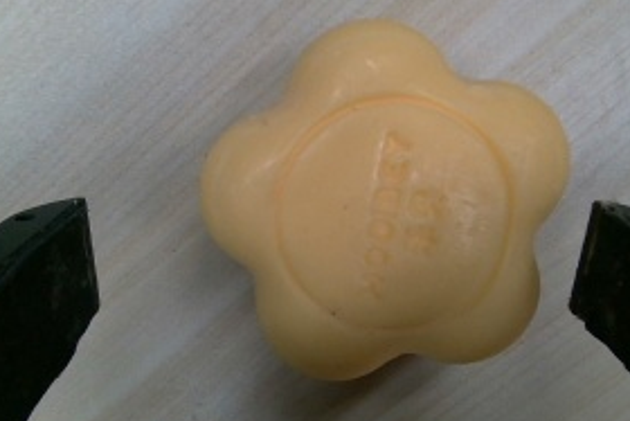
Prompt: What's the minimum gripper opening that fits around the soap (mm)?
Response: Around 60 mm

Prompt: How far away from the viewer does the soap sit (mm)?
Response: Around 78 mm

